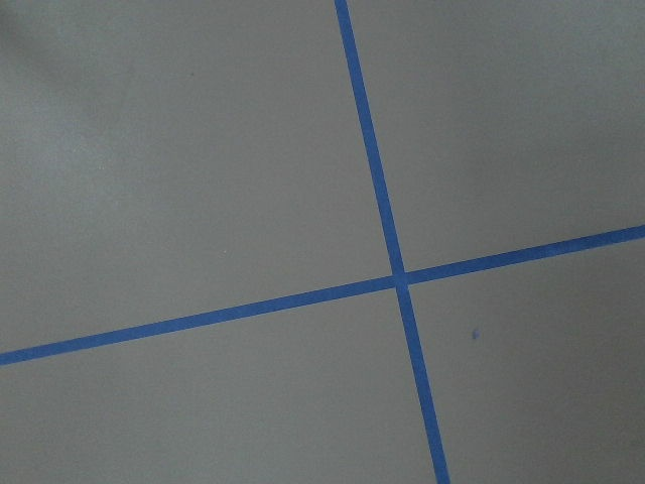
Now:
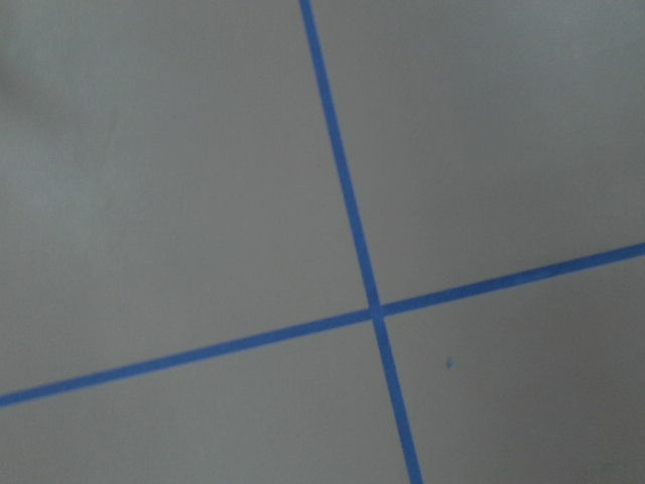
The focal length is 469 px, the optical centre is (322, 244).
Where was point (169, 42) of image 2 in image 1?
out of view
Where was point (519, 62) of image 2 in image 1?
out of view
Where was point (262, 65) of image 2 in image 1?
out of view
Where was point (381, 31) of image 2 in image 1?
out of view
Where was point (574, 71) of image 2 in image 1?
out of view
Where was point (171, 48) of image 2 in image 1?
out of view
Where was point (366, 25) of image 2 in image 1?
out of view
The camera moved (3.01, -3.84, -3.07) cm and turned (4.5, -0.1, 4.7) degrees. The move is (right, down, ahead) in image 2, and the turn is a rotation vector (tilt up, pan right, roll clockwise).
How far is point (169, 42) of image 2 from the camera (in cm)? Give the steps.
In image 1: out of view, so can't triangulate
Depth by eye ≈ 43.4 cm
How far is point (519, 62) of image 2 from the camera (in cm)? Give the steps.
In image 1: out of view, so can't triangulate
Depth by eye ≈ 39.9 cm
